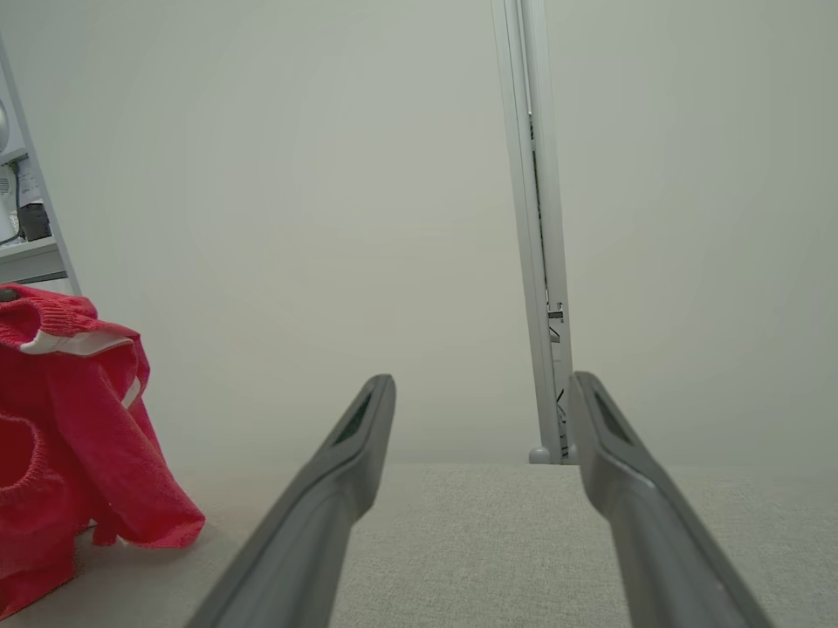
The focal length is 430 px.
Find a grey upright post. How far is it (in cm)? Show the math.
Location: (528, 217)
Edges: (518, 233), (562, 230)
Size in pixels = √((562 - 518)² + (233 - 230)²) = 44 px
Real size ≈ 7.3 cm
Distance from the camera = focal length × real size / size in pixels = 430 × 7.3 / 44 = 71.3 cm
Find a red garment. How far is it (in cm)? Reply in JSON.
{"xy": [49, 410], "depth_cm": 33.6}
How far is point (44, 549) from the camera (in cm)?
35.2
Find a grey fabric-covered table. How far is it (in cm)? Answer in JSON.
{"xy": [484, 541], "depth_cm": 36.6}
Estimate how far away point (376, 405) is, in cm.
10.6
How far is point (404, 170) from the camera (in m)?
0.711
